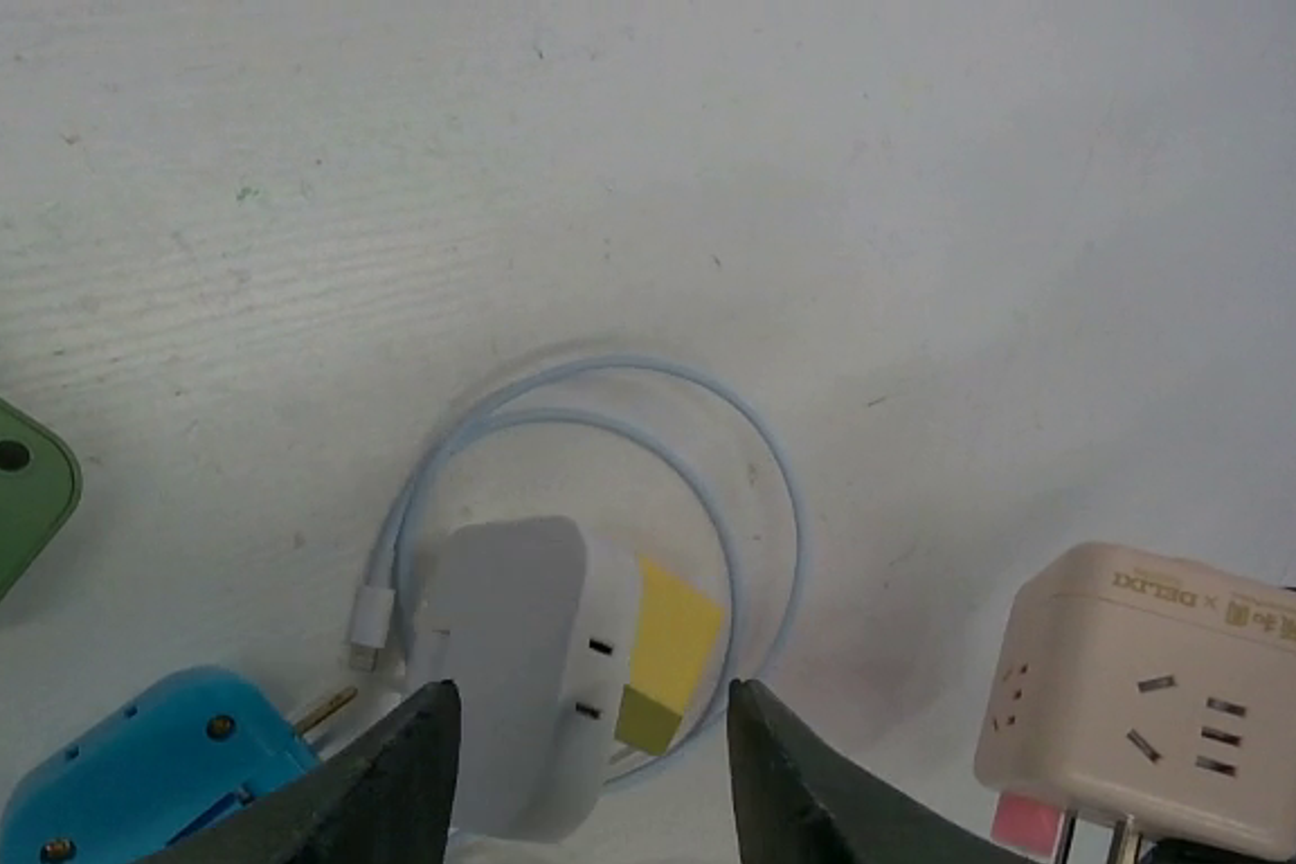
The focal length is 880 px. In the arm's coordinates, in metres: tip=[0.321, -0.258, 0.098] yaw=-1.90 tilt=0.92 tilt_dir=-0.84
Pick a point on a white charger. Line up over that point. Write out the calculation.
White charger: at (507, 662)
Spot straight below the gripper: (522, 662)
Gap right in the image: about 0.000 m
Gap up in the image: about -0.001 m
Image right, in the arm's axes = (cos(yaw), sin(yaw)) = (cos(-1.90), sin(-1.90)) = (-0.323, -0.946)
Image up, in the arm's axes = (-sin(yaw), cos(yaw)) = (0.946, -0.323)
Move = gap right * image right + gap up * image up = 0.000 * (-0.323, -0.946) + (-0.001) * (0.946, -0.323) = (-0.001, 0.000) m
Goal = tip + move = (0.321, -0.258) + (-0.001, 0.000) = (0.320, -0.258) m
Distance to move = sqrt((-0.001)^2 + 0.000^2) = 0.001 m
Lined up before moving (within 0.02 m)? 0.001 < 0.02, so yes
